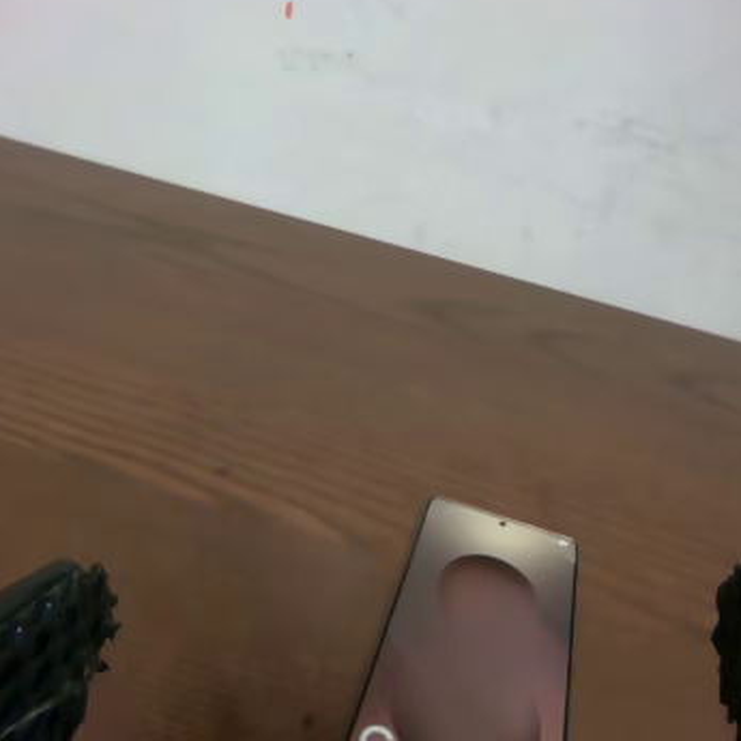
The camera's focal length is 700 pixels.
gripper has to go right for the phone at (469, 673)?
yep
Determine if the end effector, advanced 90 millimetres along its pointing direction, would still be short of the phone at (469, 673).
yep
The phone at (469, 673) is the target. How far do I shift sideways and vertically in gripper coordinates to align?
21 millimetres to the right; 160 millimetres down
